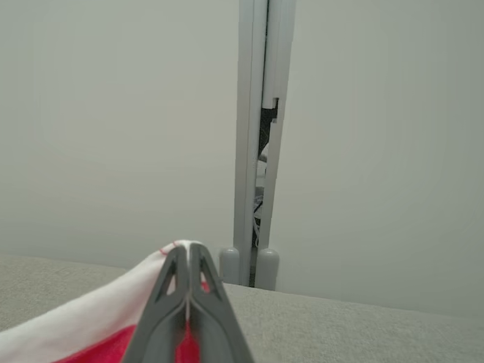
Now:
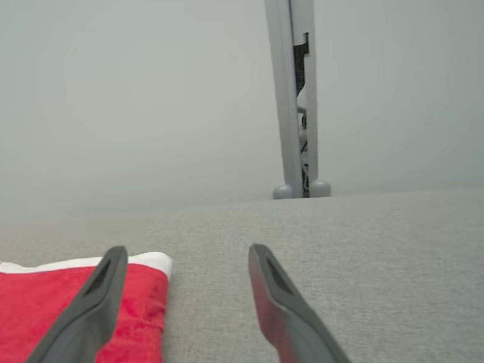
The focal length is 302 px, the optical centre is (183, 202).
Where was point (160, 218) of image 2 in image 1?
[63, 287]
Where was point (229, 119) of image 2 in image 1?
[181, 166]
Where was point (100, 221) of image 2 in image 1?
out of view
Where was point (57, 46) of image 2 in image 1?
out of view
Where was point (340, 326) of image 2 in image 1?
out of view
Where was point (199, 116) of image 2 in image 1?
[149, 156]
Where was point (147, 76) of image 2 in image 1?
[96, 100]
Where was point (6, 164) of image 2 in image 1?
out of view
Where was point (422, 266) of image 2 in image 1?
out of view
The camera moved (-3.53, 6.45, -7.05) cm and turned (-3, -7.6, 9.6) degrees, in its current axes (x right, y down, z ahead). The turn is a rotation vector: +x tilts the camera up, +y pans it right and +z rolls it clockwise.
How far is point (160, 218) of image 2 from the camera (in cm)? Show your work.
Same point in image 1: (63, 287)
Lens distortion: small
Corrected for the turn = (63, 287) rotated by (3, 7.6, -9.6) degrees = (122, 282)
Disparity in y = 282 - 218 = 64 px
Pixels from centre = 282 - 202 = 80 px
Depth = (focal length * move down - pixels from centre * move ahead) / disparity = (302 * 6.45 - 80 * (-7.05)) / 64 = (1947.9 - (-564)) / 64 = 2511.9 / 64 = 39.2 cm
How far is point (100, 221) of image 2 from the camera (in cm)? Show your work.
Same point in image 1: out of view, so can't triangulate
Depth: about 44.2 cm
